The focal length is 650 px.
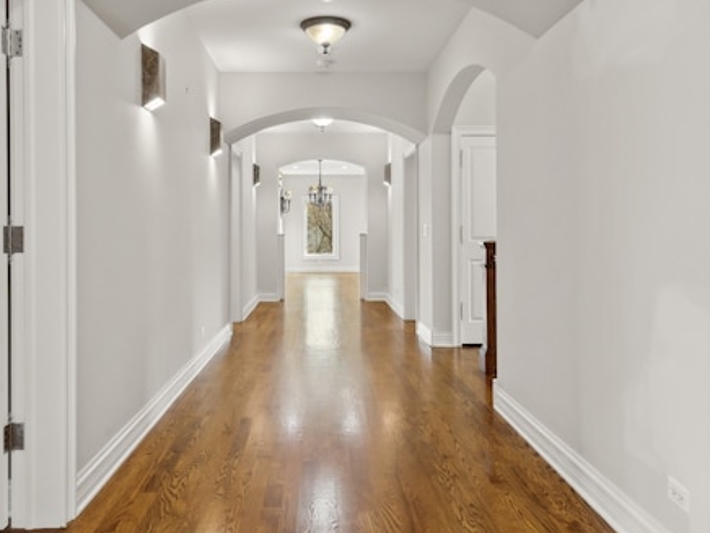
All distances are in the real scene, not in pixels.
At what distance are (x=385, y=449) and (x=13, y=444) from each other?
1.66 metres

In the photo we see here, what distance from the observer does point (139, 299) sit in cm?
339

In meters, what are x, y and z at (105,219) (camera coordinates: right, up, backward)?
(-1.10, 0.21, -2.83)

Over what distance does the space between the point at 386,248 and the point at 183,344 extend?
20.4ft

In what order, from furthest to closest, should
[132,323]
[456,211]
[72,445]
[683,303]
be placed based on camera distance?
[456,211], [132,323], [72,445], [683,303]

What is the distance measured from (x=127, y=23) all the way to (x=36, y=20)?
0.74 meters

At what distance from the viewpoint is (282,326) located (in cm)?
736

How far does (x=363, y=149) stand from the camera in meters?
10.1

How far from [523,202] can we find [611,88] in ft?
3.67

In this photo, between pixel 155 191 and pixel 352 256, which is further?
pixel 352 256

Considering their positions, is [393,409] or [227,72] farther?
[227,72]

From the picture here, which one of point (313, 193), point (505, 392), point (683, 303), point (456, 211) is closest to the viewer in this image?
point (683, 303)

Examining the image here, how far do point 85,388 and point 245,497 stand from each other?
0.77m

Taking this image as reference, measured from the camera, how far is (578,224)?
2763 millimetres

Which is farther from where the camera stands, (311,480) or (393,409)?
(393,409)

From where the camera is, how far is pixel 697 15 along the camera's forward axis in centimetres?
189

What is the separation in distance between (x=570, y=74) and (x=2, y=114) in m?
2.26

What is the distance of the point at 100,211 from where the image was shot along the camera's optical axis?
277 centimetres

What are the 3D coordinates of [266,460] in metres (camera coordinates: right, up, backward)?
(-0.41, -0.90, -3.03)

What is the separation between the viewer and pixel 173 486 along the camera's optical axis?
2726 millimetres

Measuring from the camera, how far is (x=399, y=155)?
332 inches

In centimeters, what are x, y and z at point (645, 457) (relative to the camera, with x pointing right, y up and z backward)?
(97, -63, -223)

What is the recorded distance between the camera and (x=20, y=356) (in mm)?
2308
